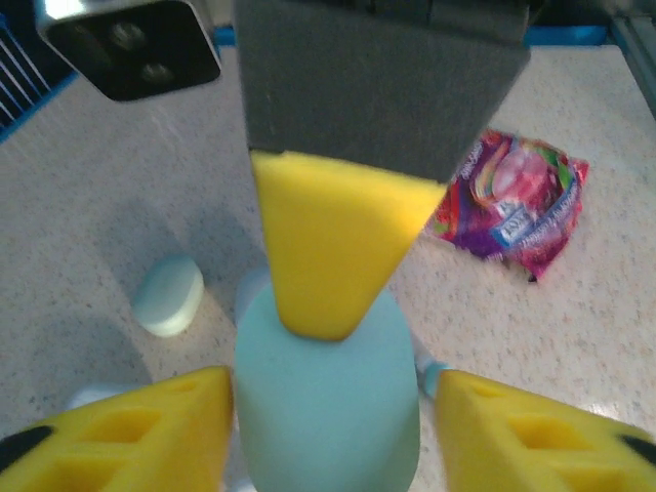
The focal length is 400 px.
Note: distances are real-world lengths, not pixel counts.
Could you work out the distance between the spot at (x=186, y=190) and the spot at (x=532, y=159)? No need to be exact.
30 cm.
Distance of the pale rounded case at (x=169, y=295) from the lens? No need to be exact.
27 cm.
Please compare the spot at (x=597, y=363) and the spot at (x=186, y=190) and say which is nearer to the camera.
The spot at (x=597, y=363).
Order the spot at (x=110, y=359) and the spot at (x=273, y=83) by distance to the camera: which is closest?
The spot at (x=273, y=83).
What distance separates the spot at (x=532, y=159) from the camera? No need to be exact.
29 cm.
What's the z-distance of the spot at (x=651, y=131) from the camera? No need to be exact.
37 cm.
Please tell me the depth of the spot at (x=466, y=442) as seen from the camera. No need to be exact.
7 cm.
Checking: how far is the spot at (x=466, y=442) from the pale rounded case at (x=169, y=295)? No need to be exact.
24 cm.
